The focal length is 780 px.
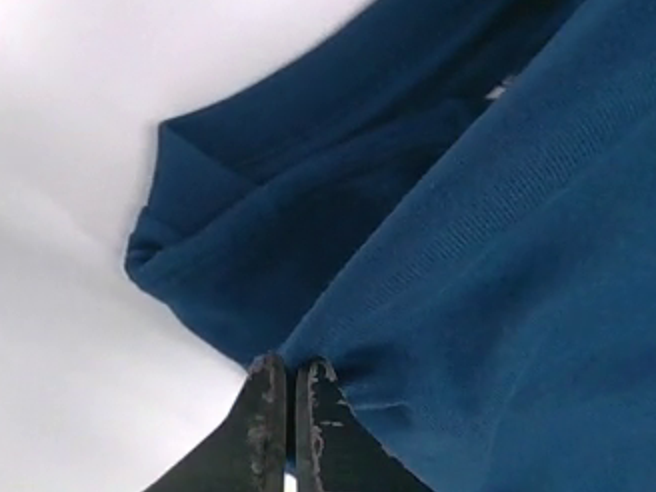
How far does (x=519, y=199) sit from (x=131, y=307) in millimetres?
107

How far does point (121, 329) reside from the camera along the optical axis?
0.21 meters

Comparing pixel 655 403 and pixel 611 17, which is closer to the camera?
pixel 611 17

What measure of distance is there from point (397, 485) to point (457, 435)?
122mm

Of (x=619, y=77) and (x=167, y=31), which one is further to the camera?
(x=167, y=31)

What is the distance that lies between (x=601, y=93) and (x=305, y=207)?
7.8cm

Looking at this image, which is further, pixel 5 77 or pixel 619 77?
pixel 5 77

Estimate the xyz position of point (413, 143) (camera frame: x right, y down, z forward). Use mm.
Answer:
(21, -27, 201)

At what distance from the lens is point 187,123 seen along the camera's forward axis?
0.20 meters

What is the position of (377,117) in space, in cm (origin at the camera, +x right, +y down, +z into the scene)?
(1.2, -3.4, 20.2)

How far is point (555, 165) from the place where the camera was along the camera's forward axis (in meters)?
0.16

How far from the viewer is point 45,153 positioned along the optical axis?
7.81 inches

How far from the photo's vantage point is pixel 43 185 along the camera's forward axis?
7.87 inches

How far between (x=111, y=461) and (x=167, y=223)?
7.2cm

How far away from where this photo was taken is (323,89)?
0.20m

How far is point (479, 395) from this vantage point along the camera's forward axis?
19.9cm

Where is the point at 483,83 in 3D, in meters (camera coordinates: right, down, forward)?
(0.039, -0.042, 0.202)

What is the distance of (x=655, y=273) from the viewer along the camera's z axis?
203mm

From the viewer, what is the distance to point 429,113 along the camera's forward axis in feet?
0.66

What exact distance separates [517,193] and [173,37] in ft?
0.31

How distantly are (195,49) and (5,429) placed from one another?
0.12 m
